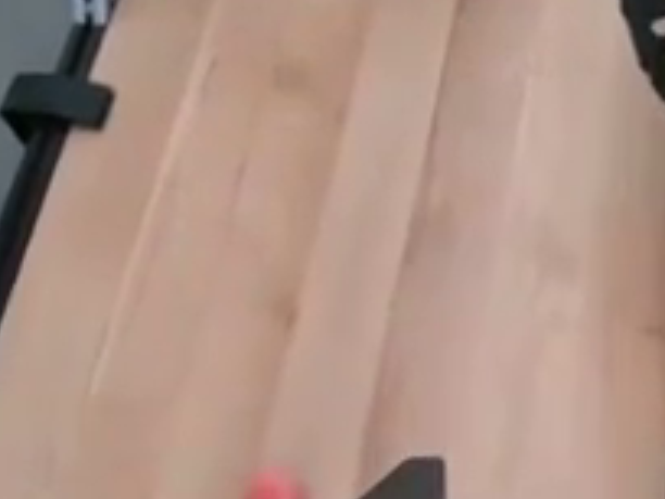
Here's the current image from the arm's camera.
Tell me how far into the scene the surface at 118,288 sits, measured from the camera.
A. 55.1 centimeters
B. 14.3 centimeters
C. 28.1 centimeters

A

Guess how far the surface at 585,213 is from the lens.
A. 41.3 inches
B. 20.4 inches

B

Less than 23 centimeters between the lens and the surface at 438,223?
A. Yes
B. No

B

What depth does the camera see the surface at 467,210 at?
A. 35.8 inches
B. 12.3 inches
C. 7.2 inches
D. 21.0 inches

D

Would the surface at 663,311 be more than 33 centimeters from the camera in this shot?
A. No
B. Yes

B

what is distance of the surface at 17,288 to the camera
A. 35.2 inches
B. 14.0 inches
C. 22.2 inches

C

